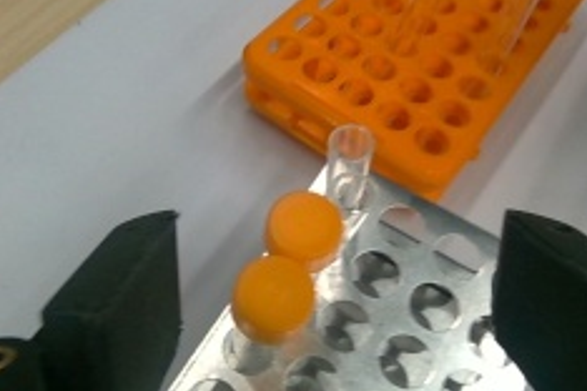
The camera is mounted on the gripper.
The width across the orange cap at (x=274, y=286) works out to 0.019 m.
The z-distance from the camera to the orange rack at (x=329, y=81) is 0.287 m.
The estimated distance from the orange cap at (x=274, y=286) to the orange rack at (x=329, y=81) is 0.177 m.
